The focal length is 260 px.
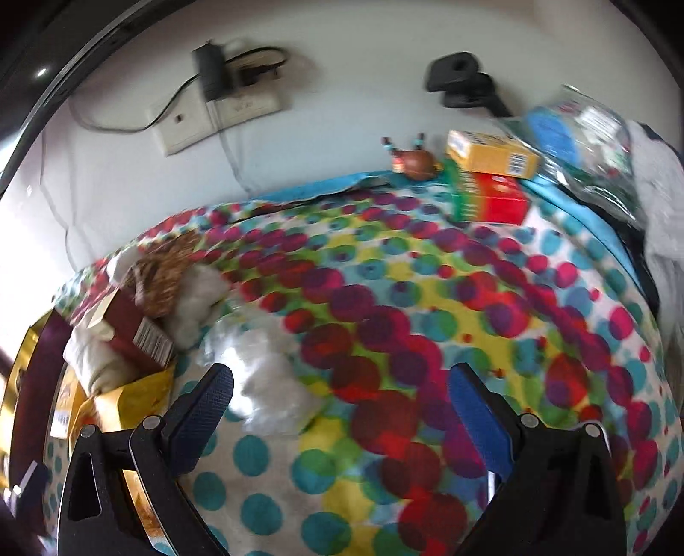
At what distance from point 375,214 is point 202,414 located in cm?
23.5

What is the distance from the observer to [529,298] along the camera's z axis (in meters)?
0.15

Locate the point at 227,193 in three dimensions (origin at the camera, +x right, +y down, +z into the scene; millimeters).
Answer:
(-163, -140, 334)

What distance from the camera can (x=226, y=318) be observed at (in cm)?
19.4

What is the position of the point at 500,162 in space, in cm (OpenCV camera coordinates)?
(15.8, -12.8, 20.5)

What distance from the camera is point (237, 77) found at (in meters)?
0.21

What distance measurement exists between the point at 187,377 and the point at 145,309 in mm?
58

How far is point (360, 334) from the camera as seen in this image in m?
0.16

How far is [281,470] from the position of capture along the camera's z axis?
111mm

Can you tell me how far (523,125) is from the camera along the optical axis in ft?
0.73

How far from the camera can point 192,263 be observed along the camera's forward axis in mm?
198

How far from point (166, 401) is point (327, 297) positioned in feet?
0.47

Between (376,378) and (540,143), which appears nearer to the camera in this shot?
(376,378)

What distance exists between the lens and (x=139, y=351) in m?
0.13

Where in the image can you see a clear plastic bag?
(568,128)

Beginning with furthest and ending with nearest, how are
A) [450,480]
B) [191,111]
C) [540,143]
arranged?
1. [191,111]
2. [540,143]
3. [450,480]

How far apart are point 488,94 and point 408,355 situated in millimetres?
309

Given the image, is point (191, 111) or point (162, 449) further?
point (191, 111)
